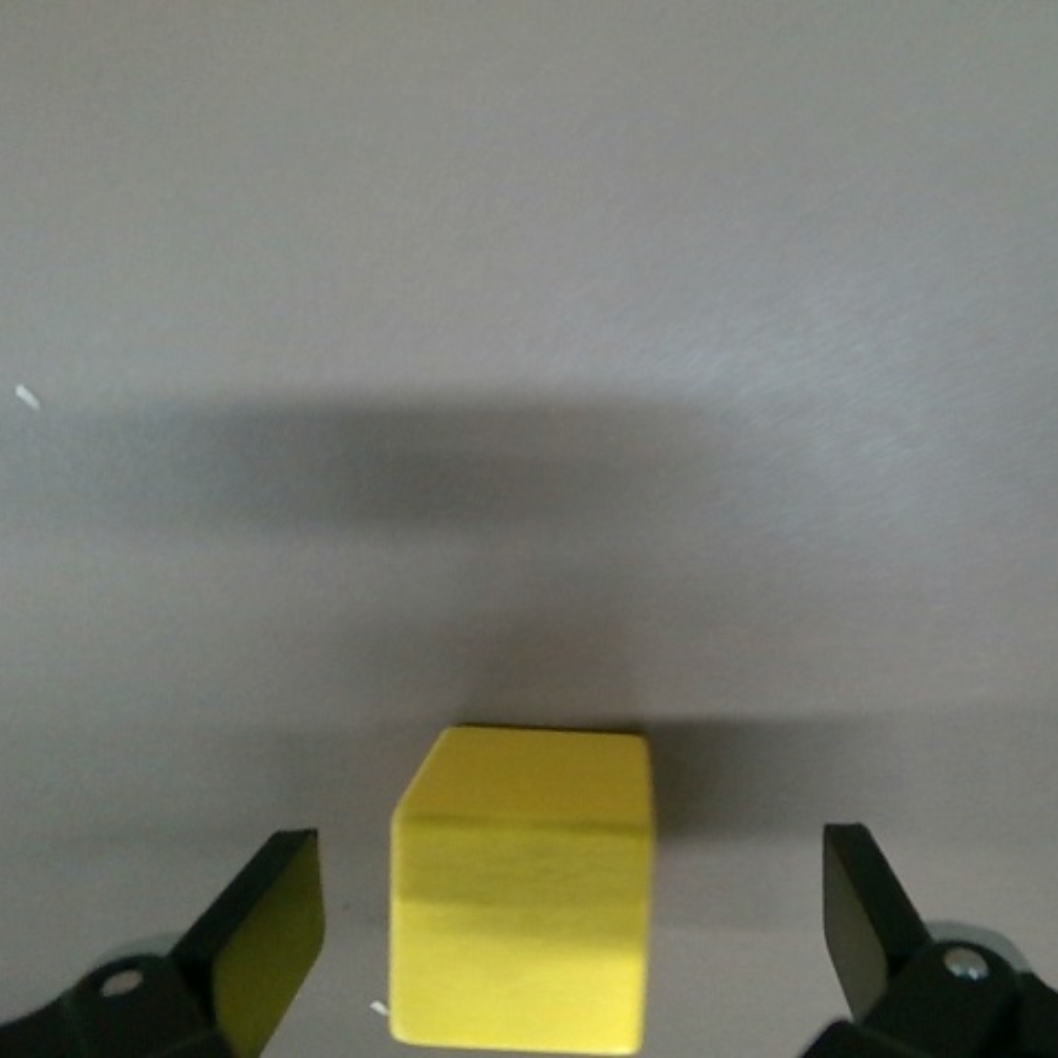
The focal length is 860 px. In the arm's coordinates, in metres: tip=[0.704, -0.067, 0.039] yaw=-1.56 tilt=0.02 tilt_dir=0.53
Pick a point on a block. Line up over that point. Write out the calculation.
Block: pixel (525, 893)
Spot straight below the gripper: (573, 842)
Gap right in the image: about -0.009 m
Gap up in the image: about -0.009 m
Image right, in the arm's axes = (cos(yaw), sin(yaw)) = (cos(-1.56), sin(-1.56)) = (0.011, -1.000)
Image up, in the arm's axes = (-sin(yaw), cos(yaw)) = (1.000, 0.011)
Move = gap right * image right + gap up * image up = -0.009 * (0.011, -1.000) + (-0.009) * (1.000, 0.011) = (-0.009, 0.009) m
New position = tip + move = (0.704, -0.067) + (-0.009, 0.009) = (0.695, -0.058) m
Length of the move = sqrt((-0.009)^2 + 0.009^2) = 0.013 m
Already lined up (within 0.02 m)? 0.013 < 0.02, so yes
